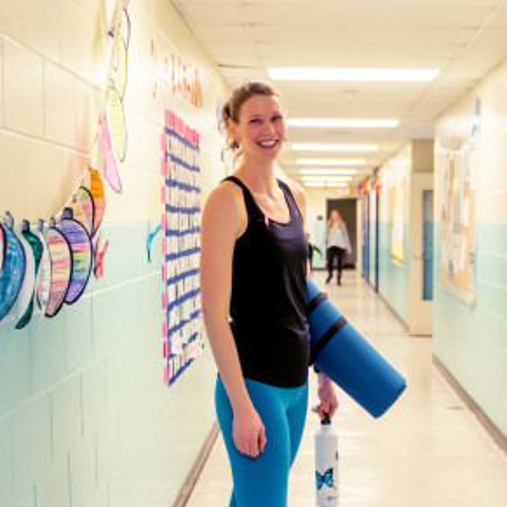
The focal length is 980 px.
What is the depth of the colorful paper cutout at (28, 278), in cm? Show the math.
Endpoints: (23, 235), (17, 329)
Real size ≈ 16.6 cm
Size in pixels = sqrt((23 - 17)^2 + (329 - 235)^2) = 94 px
Distance from the camera = focal length * real size / size in pixels = 980 * 16.6 / 94 = 173.1 cm
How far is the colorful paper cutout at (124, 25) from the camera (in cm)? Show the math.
Endpoints: (126, 8), (126, 47)
Real size ≈ 11.4 cm
Size in pixels = 47 - 8 = 39 px
Distance from the camera = focal length * real size / size in pixels = 980 * 11.4 / 39 = 286.5 cm
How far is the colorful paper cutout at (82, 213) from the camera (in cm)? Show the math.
Endpoints: (87, 188), (87, 230)
Real size ≈ 9.9 cm
Size in pixels = 230 - 188 = 42 px
Distance from the camera = focal length * real size / size in pixels = 980 * 9.9 / 42 = 231.0 cm
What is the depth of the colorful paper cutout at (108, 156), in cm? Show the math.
Endpoints: (102, 120), (116, 193)
Real size ≈ 20.8 cm
Size in pixels = sqrt((116 - 102)^2 + (193 - 120)^2) = 74 px
Distance from the camera = focal length * real size / size in pixels = 980 * 20.8 / 74 = 275.5 cm
